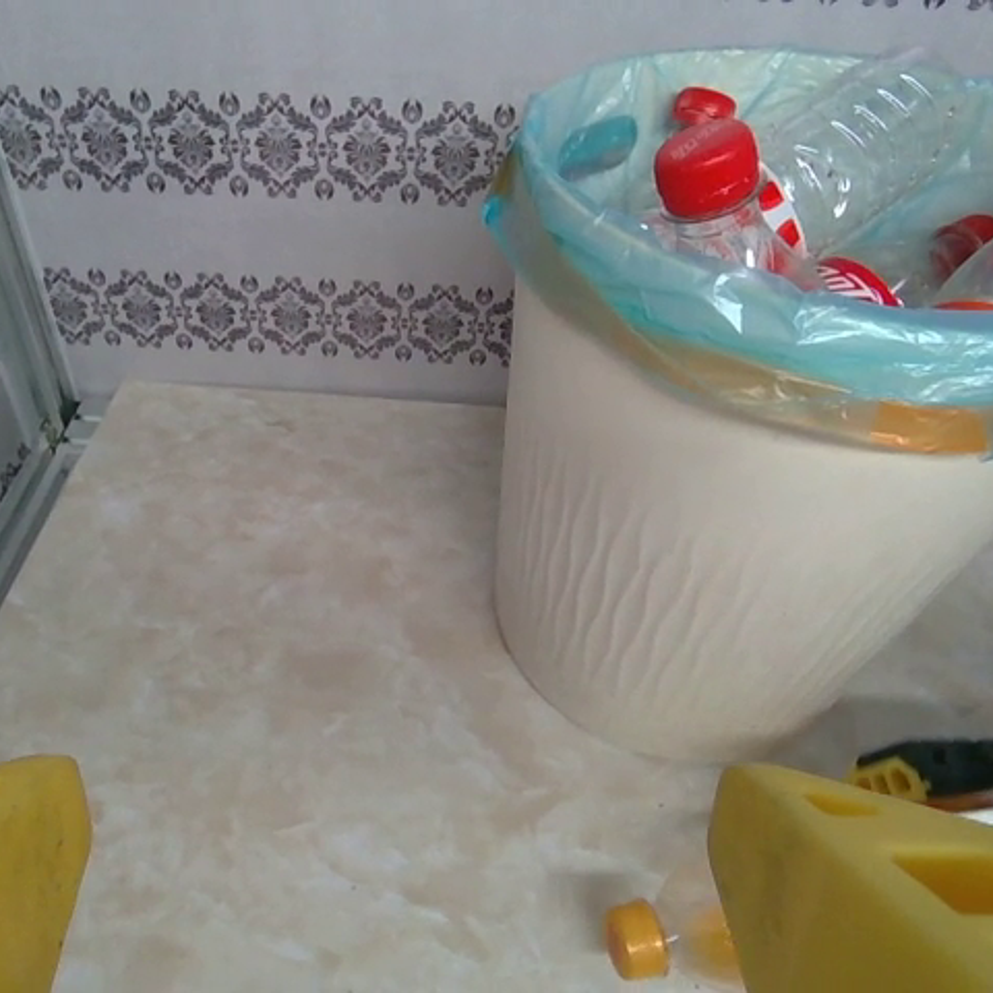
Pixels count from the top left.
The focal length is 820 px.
For horizontal centring in the image, the red cap at (708,170) has to move to the left.
Compared with the jaws, the red label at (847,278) is further to the right in the image.
In distance from the camera, the red label compared with the red cap at (708,170) is farther.
